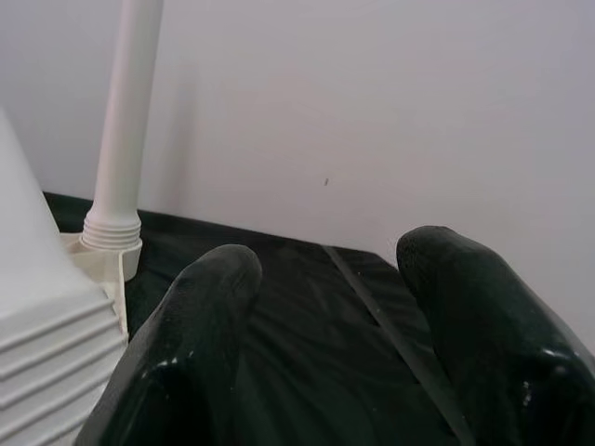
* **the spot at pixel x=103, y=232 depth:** 371 millimeters
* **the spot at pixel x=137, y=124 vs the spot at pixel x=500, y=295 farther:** the spot at pixel x=137, y=124
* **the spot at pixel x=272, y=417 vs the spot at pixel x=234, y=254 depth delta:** 185 millimeters
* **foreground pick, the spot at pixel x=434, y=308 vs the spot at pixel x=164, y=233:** the spot at pixel x=434, y=308
